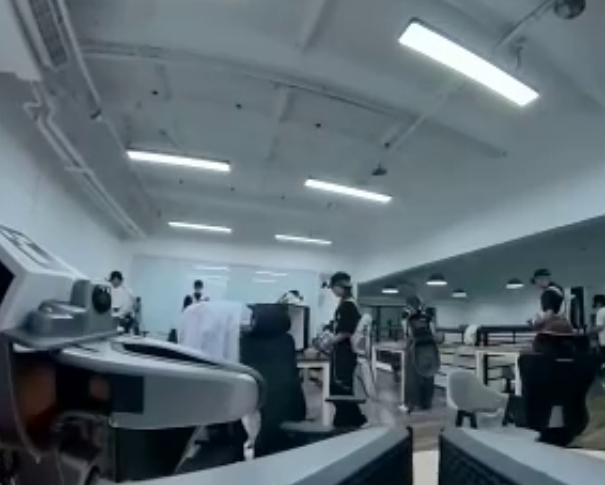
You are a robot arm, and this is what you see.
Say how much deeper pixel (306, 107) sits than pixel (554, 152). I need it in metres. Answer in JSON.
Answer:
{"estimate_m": 1.06}
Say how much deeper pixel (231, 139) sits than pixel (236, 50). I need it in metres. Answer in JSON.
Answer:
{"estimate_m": 1.93}
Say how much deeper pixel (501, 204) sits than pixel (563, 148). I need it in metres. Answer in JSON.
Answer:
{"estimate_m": 0.92}
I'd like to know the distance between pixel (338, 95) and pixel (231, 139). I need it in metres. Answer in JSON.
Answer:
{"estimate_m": 2.13}
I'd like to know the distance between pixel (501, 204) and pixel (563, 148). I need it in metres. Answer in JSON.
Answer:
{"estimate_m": 1.14}
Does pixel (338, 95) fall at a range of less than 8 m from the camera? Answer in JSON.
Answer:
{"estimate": true}
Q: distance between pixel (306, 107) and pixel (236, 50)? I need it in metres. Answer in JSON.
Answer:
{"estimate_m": 1.21}
